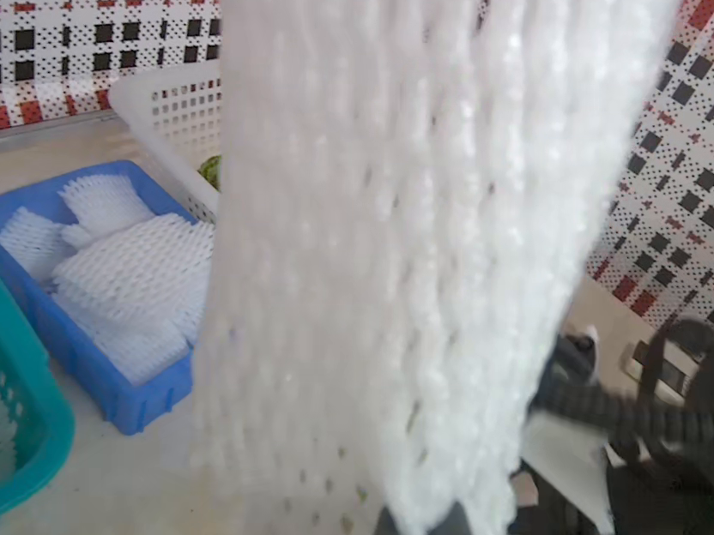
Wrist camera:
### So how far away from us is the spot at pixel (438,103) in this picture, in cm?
approx. 6.5 centimetres

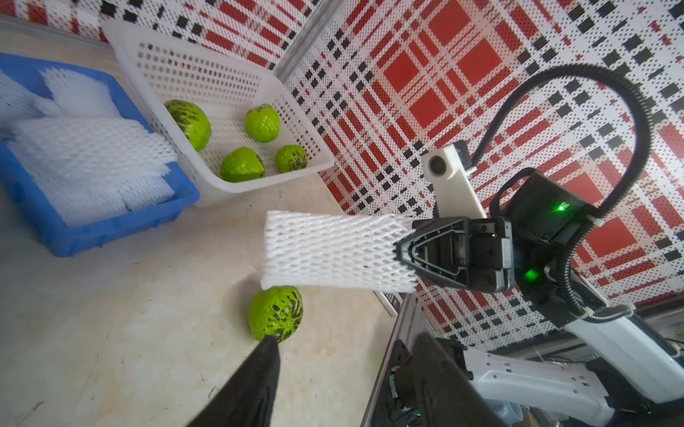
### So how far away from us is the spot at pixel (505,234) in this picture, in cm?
approx. 22.5 centimetres

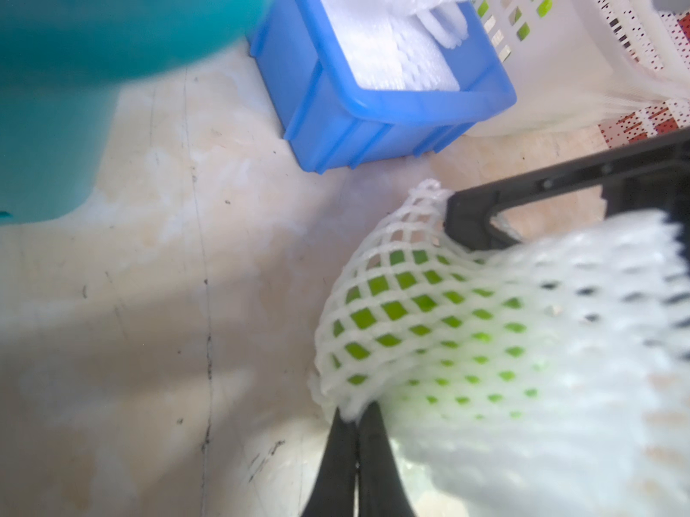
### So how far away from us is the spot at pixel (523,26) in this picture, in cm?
approx. 15.8 centimetres

